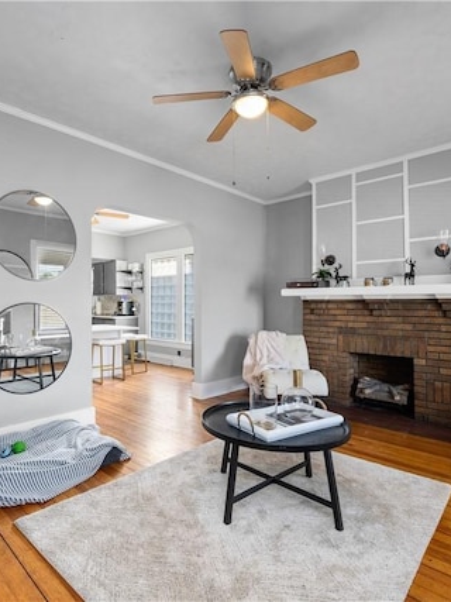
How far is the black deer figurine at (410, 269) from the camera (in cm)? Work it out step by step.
Opposite edges: (409, 257), (409, 284)
Actual span: about 28.2 cm
Span in the image = 284 - 257 = 27 px
Focal length: about 370 px
Depth = focal length * actual span / span in the image = 370 * 28.2 / 27 = 386.4 cm
